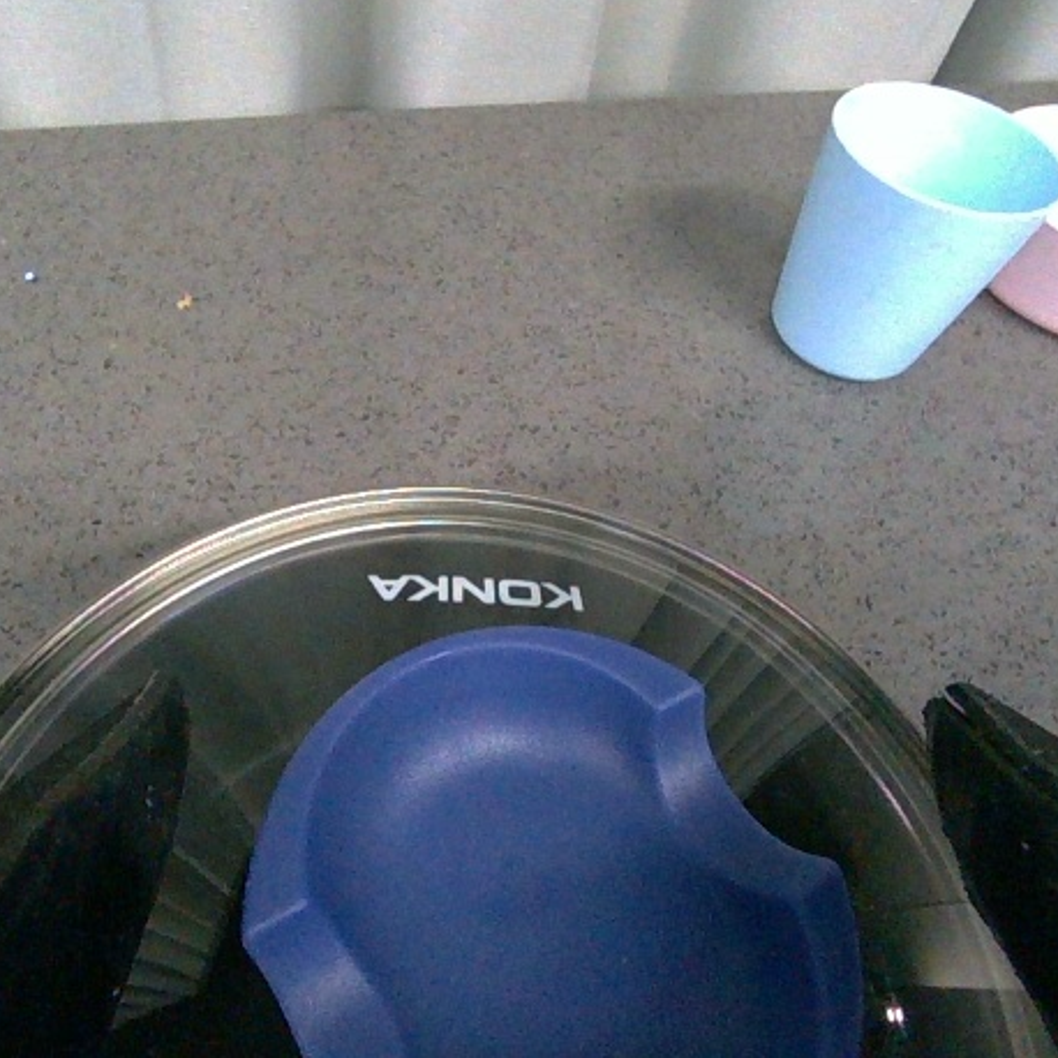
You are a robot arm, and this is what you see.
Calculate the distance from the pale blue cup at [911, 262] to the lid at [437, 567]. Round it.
About 22 centimetres.
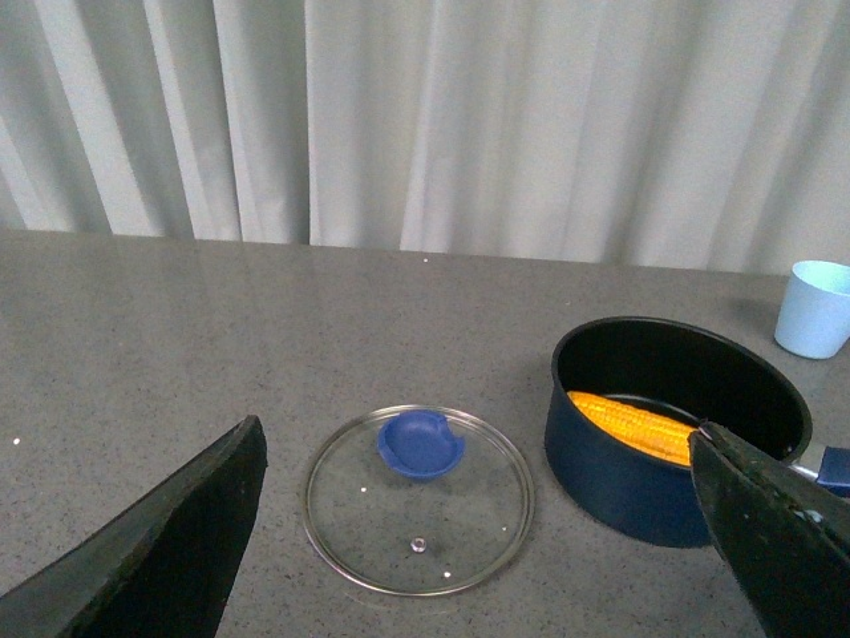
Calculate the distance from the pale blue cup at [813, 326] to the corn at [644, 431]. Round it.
About 28 centimetres.
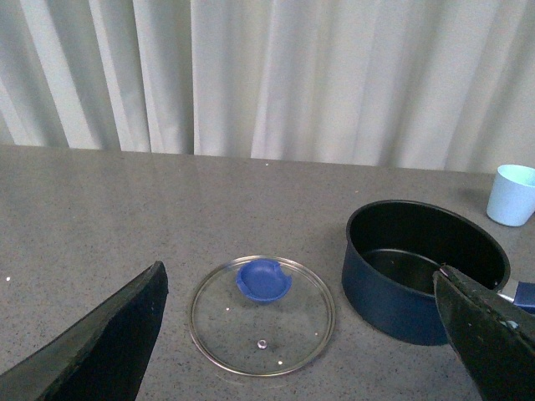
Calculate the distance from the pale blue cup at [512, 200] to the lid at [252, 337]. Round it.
About 46 centimetres.
